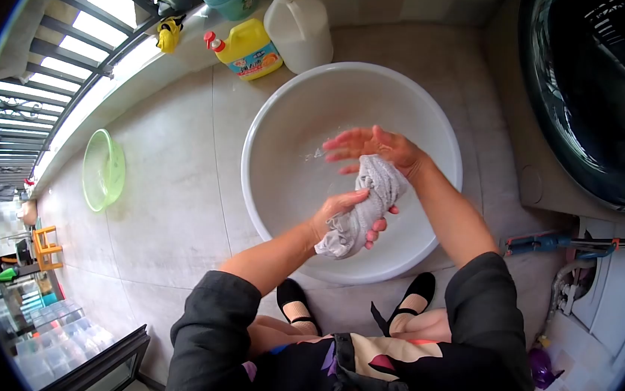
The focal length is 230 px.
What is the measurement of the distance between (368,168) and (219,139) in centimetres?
53.2

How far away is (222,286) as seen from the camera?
0.278m

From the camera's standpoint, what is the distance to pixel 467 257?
272mm

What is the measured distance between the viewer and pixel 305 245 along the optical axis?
34.1 cm

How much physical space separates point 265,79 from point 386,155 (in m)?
0.504

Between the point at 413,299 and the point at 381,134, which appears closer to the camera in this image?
the point at 381,134

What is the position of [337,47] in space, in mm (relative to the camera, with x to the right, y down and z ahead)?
(73, -459, 603)

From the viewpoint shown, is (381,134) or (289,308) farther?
(289,308)

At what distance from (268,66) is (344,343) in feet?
2.218

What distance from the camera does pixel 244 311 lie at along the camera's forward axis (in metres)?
0.276

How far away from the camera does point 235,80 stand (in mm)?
658

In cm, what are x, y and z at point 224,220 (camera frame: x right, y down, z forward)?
(-27.5, 7.7, 67.9)

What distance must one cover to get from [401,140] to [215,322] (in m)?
0.339

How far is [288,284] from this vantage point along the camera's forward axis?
0.632 metres

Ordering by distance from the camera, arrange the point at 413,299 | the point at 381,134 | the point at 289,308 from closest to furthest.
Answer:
the point at 381,134, the point at 413,299, the point at 289,308

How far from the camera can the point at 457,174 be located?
0.390 metres

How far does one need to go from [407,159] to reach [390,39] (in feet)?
1.667

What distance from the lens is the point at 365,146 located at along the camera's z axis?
0.345m

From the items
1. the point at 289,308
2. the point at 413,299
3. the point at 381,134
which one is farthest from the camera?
the point at 289,308

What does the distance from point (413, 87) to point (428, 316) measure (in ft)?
1.466

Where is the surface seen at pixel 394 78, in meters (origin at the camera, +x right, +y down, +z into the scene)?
(0.161, -0.233, 0.395)

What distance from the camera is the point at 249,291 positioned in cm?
29.0
